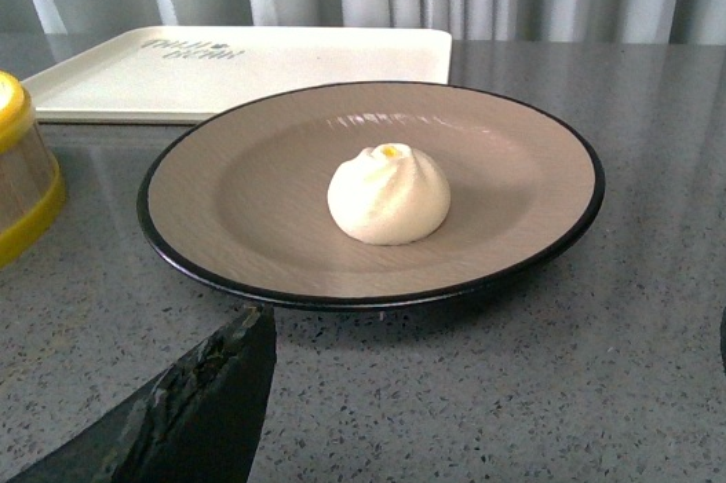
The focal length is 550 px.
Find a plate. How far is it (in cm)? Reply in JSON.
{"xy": [234, 212], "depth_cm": 27.4}
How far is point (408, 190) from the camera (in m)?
0.25
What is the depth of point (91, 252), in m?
0.29
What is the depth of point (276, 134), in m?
0.33
